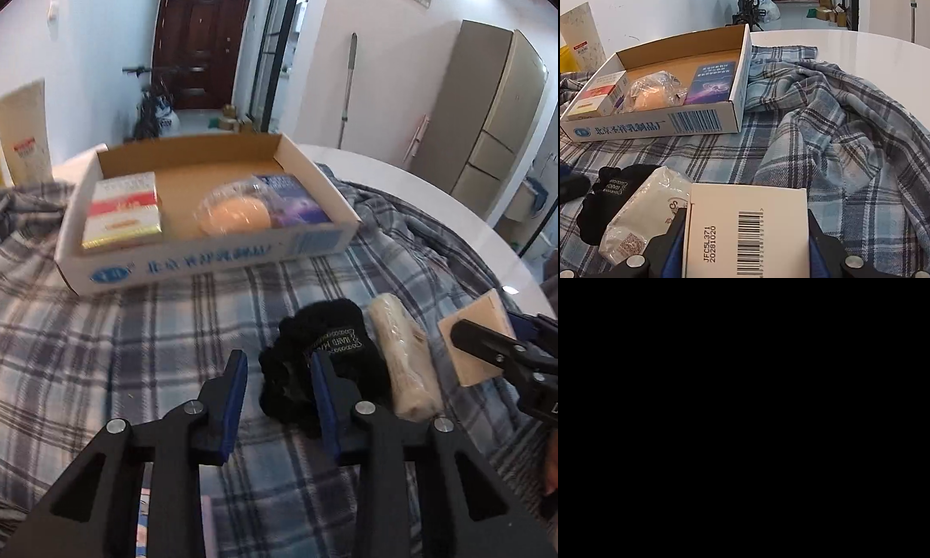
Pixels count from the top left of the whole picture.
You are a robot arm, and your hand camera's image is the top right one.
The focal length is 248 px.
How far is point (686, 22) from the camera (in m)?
1.669
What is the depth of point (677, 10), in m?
1.532
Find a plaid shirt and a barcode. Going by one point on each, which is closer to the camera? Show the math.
Plaid shirt: pixel (843, 164), depth: about 18.1 cm
Barcode: pixel (747, 244), depth: about 9.1 cm
Comparison: 9.1 < 18.1
Closer to the camera: barcode
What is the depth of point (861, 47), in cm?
35.8
